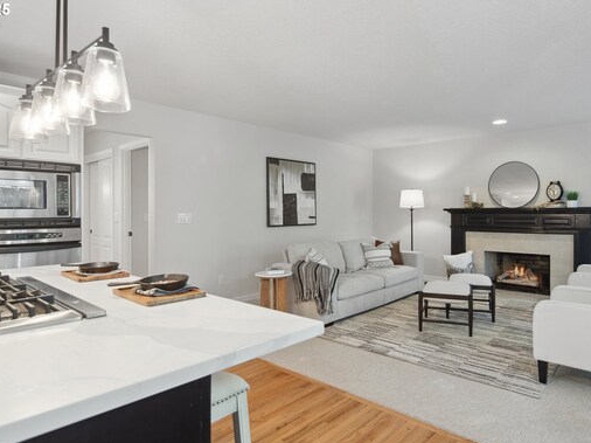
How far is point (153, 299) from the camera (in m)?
1.46
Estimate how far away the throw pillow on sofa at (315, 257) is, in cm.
423.4
